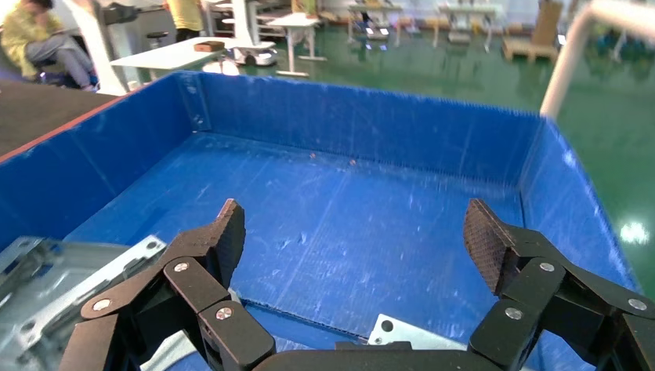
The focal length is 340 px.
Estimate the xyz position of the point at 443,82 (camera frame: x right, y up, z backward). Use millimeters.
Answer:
(1243, 1095, -3634)

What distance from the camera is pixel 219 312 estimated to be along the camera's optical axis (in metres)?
0.081

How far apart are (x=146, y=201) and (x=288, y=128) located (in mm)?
183

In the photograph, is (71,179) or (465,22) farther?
(465,22)

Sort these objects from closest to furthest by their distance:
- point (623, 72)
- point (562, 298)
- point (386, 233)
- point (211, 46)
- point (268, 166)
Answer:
1. point (562, 298)
2. point (386, 233)
3. point (268, 166)
4. point (211, 46)
5. point (623, 72)

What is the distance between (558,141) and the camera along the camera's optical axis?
28.7 cm

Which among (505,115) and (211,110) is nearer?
(505,115)

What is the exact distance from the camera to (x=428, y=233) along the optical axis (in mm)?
323

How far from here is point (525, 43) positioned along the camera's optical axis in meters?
4.469

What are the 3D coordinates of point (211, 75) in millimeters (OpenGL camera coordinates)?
(-146, 137, -429)

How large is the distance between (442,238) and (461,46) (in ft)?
16.355

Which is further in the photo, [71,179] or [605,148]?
[605,148]

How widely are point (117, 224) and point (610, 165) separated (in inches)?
121.29

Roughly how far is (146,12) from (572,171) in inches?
157.07

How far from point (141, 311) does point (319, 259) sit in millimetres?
218

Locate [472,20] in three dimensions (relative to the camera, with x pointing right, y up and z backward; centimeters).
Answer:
(202.5, 229.1, -472.6)

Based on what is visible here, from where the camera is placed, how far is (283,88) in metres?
0.407

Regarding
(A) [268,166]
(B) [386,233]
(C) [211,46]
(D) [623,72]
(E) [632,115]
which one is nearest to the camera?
(B) [386,233]

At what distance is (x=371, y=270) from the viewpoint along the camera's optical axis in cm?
29.1

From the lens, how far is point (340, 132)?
1.345 ft

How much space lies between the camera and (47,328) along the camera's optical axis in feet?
0.765

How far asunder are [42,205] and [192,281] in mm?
325

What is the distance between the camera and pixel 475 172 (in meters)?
0.375
